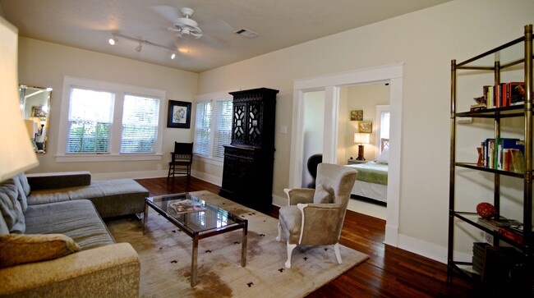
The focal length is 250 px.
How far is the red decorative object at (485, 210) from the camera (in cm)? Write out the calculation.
Edge pixels: (476, 210), (495, 210)
True span: about 17.4 cm
Apparent span = 495 - 476 = 19 px
Depth = focal length * true span / apparent span = 250 * 17.4 / 19 = 228.9 cm
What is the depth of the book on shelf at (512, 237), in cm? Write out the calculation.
Edge pixels: (499, 229), (523, 240)
True span: about 19.3 cm
Apparent span = sqrt((523 - 499)^2 + (240 - 229)^2) = 26 px
Depth = focal length * true span / apparent span = 250 * 19.3 / 26 = 185.6 cm
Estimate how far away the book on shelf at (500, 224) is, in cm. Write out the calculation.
Edge pixels: (478, 223), (522, 224)
True span: about 36.5 cm
Apparent span = sqrt((522 - 478)^2 + (224 - 223)^2) = 44 px
Depth = focal length * true span / apparent span = 250 * 36.5 / 44 = 207.4 cm
